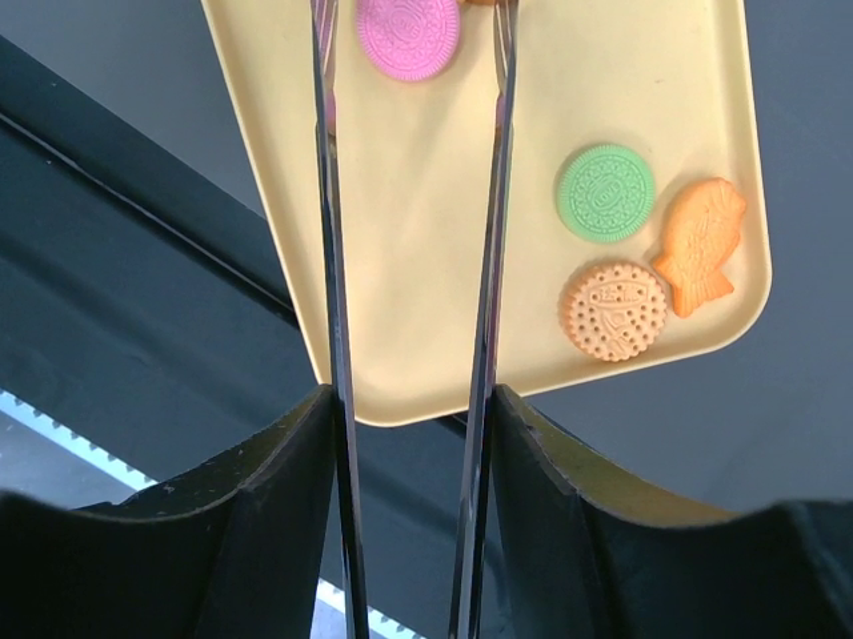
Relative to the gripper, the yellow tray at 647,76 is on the right.
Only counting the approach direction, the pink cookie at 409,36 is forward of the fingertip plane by 0.149 m.
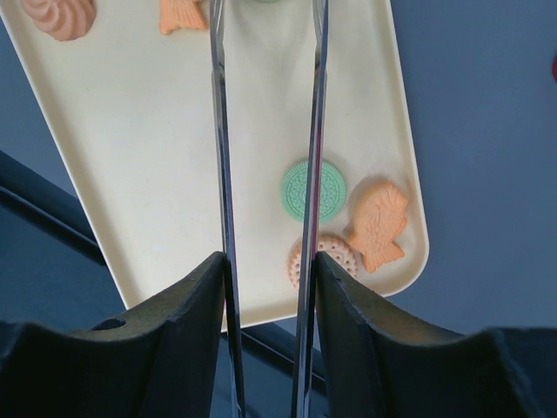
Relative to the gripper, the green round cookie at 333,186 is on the right.
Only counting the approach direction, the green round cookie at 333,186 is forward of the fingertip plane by 0.076 m.
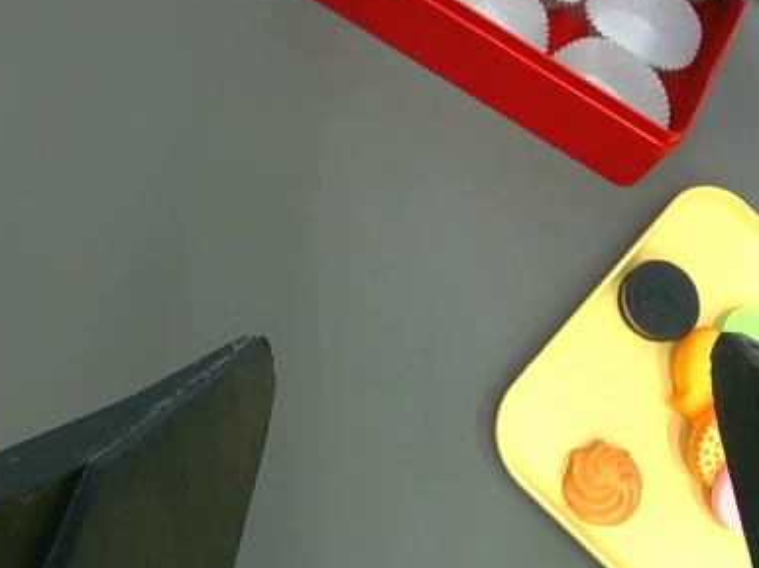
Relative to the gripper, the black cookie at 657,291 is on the right.
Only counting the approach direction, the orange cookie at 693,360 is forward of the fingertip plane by 0.142 m.
